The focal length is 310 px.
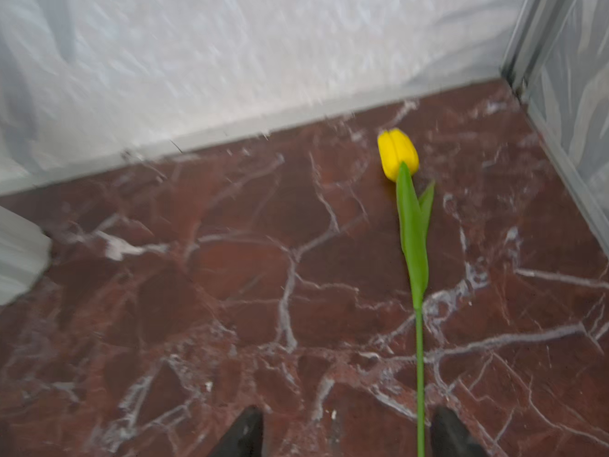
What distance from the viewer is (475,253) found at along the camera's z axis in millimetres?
253

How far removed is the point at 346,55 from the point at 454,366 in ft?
1.031

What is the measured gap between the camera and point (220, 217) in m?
0.327

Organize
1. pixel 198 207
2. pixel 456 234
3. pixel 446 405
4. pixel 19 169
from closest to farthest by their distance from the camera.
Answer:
pixel 446 405, pixel 456 234, pixel 198 207, pixel 19 169

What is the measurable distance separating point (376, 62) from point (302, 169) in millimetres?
151

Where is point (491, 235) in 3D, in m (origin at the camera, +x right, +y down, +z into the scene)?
(0.167, 0.006, 0.256)

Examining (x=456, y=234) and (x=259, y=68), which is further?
(x=259, y=68)

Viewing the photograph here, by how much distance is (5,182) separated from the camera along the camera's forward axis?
0.429m

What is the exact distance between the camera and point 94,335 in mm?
298

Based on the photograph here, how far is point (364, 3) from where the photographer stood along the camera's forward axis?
30.9cm

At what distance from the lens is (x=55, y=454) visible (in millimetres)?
259

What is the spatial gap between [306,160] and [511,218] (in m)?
0.207

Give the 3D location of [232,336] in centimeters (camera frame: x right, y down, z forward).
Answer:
(-5.9, 8.6, 26.9)

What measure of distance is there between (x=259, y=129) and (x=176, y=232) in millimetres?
142

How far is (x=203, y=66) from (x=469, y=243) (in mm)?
315

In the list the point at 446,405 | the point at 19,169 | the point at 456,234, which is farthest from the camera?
the point at 19,169

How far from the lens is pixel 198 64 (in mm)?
347

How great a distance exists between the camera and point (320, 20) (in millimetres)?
319

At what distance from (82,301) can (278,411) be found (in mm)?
214

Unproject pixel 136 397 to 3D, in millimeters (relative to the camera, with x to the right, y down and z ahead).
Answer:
(-134, 129, 265)

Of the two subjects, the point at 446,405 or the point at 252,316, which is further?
the point at 252,316

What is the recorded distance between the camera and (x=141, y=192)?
0.363m

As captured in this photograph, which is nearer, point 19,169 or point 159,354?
point 159,354
